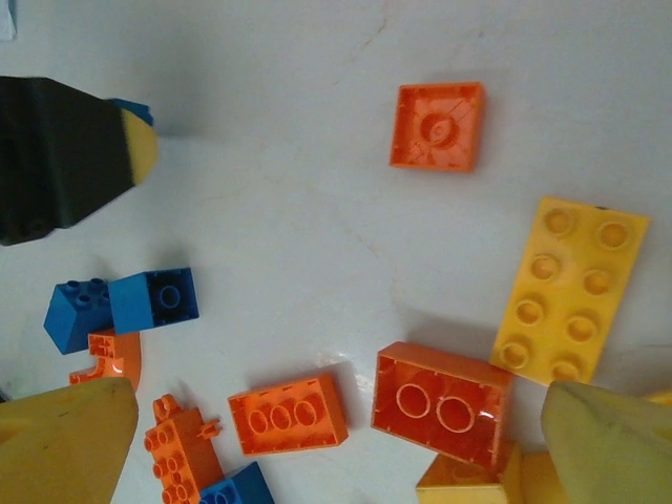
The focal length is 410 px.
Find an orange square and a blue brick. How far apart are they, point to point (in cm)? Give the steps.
Orange square: at (439, 116), depth ≈ 15.7 cm
Blue brick: at (148, 299), depth ≈ 22.4 cm
Gap in the image plane ≈ 16.1 cm
Depth gap = 22.4 − 15.7 = 6.7 cm
Total distance = √(gap in the image plane² + depth gap²) = √(16.1² + 6.7²) = 17.4 cm
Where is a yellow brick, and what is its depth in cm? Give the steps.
Location: (582, 249)
Opposite edges: (540, 383), (596, 206)
Apparent size = √((596 − 540)² + (383 − 206)²) = 186 px
Actual size ≈ 6.2 cm
Distance from the camera = focal length × actual size / apparent size = 410 × 6.2 / 186 = 13.7 cm
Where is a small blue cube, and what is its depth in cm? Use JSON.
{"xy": [246, 487], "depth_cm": 21.7}
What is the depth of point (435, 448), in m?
0.149
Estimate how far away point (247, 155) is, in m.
0.223
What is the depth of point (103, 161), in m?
0.179
